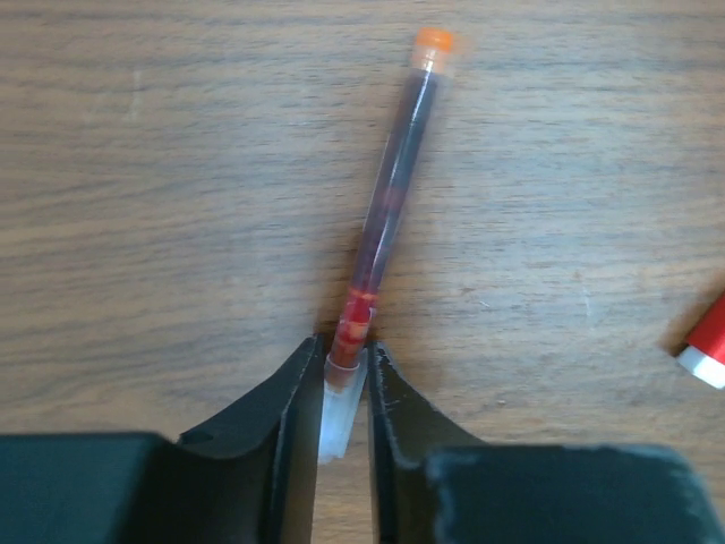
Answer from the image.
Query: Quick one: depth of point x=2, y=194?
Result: roughly 142 millimetres
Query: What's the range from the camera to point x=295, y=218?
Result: roughly 140 millimetres
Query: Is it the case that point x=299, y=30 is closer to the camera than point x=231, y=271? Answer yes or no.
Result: yes
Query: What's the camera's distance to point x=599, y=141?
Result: roughly 128 millimetres
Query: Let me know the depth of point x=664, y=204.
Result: roughly 132 millimetres
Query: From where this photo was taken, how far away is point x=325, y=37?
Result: roughly 124 millimetres
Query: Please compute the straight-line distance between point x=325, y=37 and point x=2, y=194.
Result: roughly 116 millimetres
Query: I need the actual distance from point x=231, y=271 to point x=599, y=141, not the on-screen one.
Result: roughly 120 millimetres
